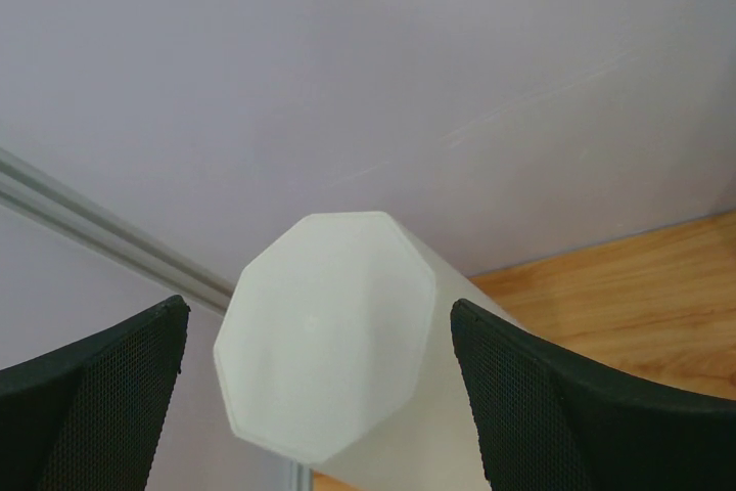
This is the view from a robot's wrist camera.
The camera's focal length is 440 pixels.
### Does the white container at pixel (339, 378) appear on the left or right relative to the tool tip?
Right

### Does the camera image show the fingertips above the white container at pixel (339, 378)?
Yes

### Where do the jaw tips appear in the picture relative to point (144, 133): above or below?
Below

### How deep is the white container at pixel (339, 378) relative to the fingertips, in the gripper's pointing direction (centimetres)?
Approx. 2.0 cm

